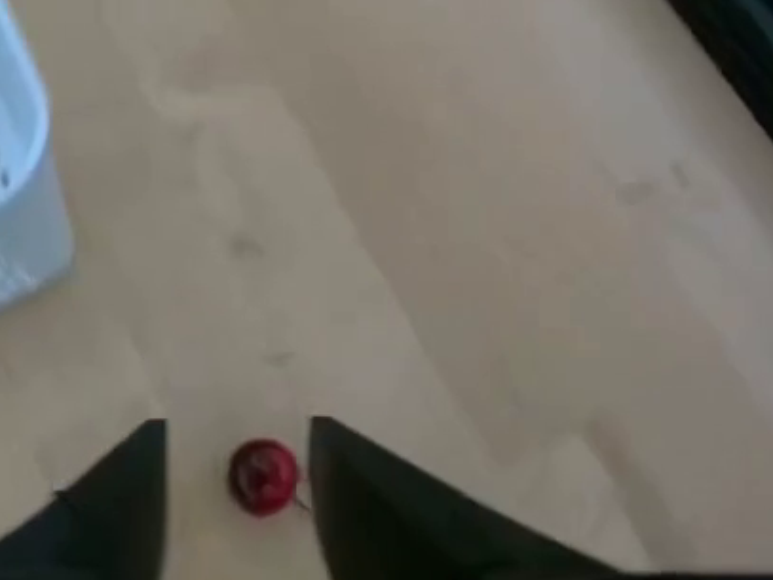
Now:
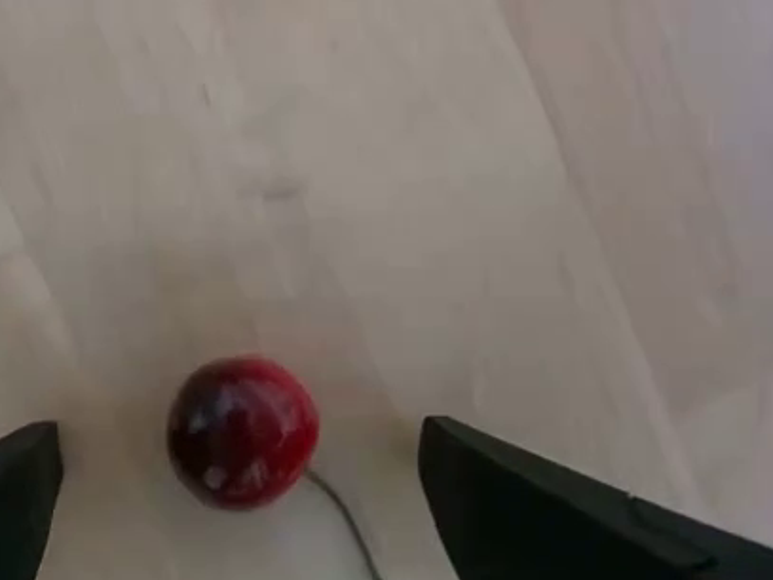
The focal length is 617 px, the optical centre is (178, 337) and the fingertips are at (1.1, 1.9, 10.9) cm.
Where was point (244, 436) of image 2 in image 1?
[263, 475]
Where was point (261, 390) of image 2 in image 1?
[271, 453]
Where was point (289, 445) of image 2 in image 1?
[285, 479]
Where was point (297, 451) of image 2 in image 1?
[289, 482]
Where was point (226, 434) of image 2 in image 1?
[255, 475]
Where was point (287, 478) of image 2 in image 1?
[286, 497]
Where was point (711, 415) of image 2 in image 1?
[521, 468]
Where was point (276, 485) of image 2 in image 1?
[280, 501]
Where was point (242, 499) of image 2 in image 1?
[263, 507]
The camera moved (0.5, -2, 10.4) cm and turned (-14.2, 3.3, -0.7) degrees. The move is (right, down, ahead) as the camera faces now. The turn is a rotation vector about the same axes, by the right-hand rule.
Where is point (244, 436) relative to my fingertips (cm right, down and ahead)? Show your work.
In image 1: (263, 475)
Lens distortion: small
Corrected for the turn = (263, 475) rotated by (14.2, -3.3, 0.7) degrees = (225, 320)
Parallax in y = 320 - 436 = -116 px
Pixels from centre = 320 - 337 = -17 px
Depth = (focal length * move down - pixels from centre * move ahead) / parallax = (617 * (-2) - (-17) * 10.4) / (-116) = (-1234 - (-176.8)) / (-116) = -1057.2 / (-116) = 9.1 cm
Right of the camera = (x - centre x) * depth / focal length = (244 - 178) * 9.1 / 617 = 1.0 cm
Down from the camera = (y - centre y) * depth / focal length = (436 - 337) * 9.1 / 617 = 1.5 cm
Offset = (right, down, depth) - fingertips = (1.0, 1.5, 9.1) - (1.1, 1.9, 10.9) = (-0.1, -0.4, -1.8) cm
Would the fingertips close on that exact spot? maybe
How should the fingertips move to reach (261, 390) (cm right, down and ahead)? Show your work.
In image 1: (271, 453)
Lens distortion: small
Corrected for the turn = (271, 453) rotated by (14.2, -3.3, 0.7) degrees = (233, 299)
Parallax in y = 299 - 390 = -91 px
Pixels from centre = 299 - 337 = -38 px
Depth = (focal length * move down - pixels from centre * move ahead) / parallax = (617 * (-2) - (-38) * 10.4) / (-91) = (-1234 - (-395.2)) / (-91) = -838.8 / (-91) = 9.2 cm
Right of the camera = (x - centre x) * depth / focal length = (261 - 178) * 9.2 / 617 = 1.2 cm
Down from the camera = (y - centre y) * depth / focal length = (390 - 337) * 9.2 / 617 = 0.8 cm
Offset = (right, down, depth) - fingertips = (1.2, 0.8, 9.2) - (1.1, 1.9, 10.9) = (0.1, -1.1, -1.7) cm
Would the fingertips close on that exact spot? maybe
